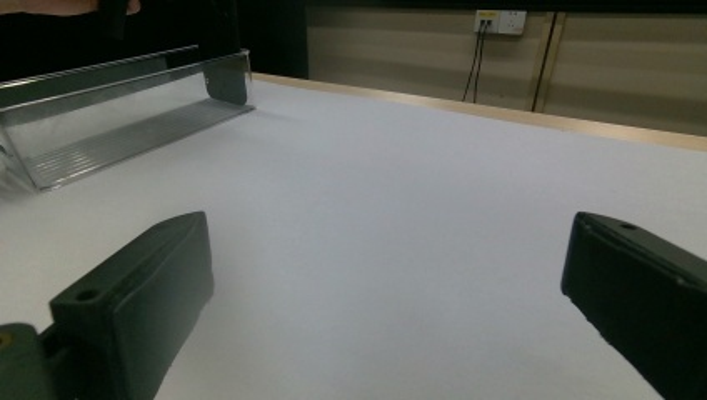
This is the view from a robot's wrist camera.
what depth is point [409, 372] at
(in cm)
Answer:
Approx. 16.4 cm.
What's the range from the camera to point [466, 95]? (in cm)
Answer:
Approx. 151.7 cm.
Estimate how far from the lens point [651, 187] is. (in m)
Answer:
Approx. 0.280 m.
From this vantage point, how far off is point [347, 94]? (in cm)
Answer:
Approx. 55.2 cm.
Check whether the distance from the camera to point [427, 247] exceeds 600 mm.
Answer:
No.
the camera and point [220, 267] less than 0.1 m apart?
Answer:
No.
